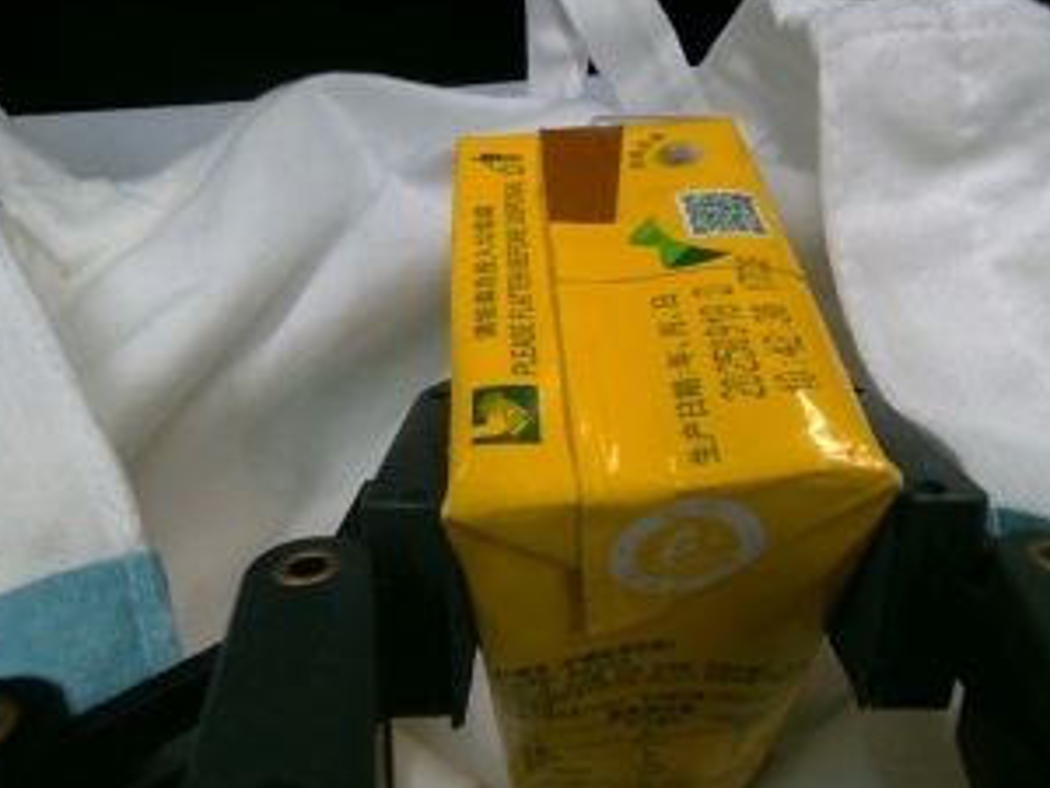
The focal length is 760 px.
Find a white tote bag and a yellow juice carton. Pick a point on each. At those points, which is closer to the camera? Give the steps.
White tote bag: pixel (120, 418), depth ~ 13.1 cm
Yellow juice carton: pixel (673, 474), depth ~ 6.4 cm
Comparison: 6.4 < 13.1
Closer: yellow juice carton
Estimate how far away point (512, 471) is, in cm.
6.5
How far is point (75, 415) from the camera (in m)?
0.107
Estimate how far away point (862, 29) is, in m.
0.120
